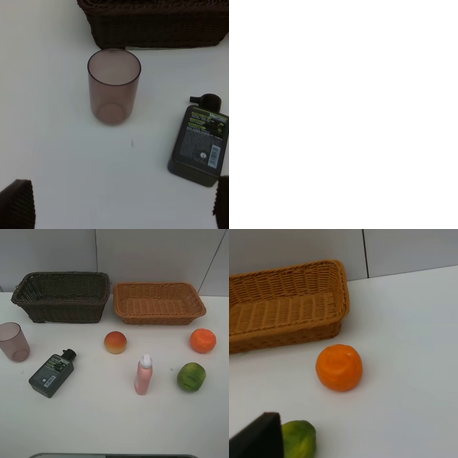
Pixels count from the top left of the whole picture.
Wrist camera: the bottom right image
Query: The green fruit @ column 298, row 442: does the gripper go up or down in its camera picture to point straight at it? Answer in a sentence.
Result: I'd say down.
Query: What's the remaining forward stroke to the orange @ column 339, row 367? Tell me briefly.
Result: 30.0 centimeters in the pointing direction.
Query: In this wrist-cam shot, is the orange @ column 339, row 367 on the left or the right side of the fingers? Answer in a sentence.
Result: I'm going with left.
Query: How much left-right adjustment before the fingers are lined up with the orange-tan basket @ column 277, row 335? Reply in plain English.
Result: Roughly 16.2 centimeters to the left for the orange-tan basket @ column 277, row 335.
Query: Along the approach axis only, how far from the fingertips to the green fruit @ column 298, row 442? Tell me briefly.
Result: Around 19.4 centimeters to go.
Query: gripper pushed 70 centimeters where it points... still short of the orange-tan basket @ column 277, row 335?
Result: No.
